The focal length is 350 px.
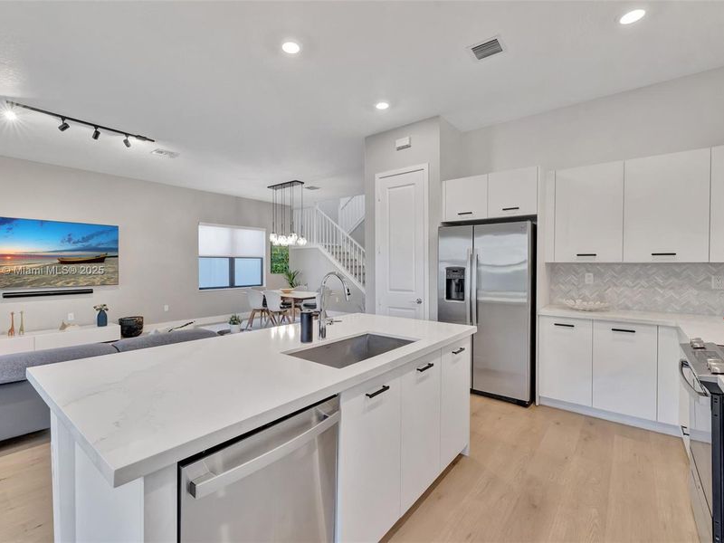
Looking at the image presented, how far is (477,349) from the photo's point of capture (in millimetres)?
3428

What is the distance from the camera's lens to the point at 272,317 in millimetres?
6922

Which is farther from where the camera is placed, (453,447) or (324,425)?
(453,447)

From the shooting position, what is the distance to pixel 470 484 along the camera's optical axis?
2.07 metres

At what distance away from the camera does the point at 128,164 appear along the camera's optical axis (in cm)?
513

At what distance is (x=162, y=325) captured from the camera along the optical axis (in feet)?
20.5

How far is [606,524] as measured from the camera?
1.79 m

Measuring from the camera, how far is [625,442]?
2.63 metres

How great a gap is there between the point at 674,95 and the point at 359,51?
269cm

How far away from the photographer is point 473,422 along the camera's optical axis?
291 cm

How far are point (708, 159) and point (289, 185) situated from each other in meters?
5.60

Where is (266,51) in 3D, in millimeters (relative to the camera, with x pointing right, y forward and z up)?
(-688, 2448, 1574)

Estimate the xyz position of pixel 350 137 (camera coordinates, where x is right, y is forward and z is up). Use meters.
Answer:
(-0.15, 4.14, 1.61)

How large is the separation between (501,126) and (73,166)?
6.18 meters

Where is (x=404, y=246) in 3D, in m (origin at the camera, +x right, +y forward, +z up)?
(0.45, 3.84, 0.27)

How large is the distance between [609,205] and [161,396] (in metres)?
3.51

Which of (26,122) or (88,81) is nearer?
(88,81)

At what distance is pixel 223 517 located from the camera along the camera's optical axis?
0.91 m

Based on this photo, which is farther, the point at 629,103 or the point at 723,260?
the point at 629,103

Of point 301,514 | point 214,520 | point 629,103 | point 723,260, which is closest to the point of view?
point 214,520

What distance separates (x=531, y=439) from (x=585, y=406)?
766mm

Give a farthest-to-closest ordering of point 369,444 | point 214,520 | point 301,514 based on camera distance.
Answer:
point 369,444 → point 301,514 → point 214,520

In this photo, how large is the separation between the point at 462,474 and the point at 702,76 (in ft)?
11.8
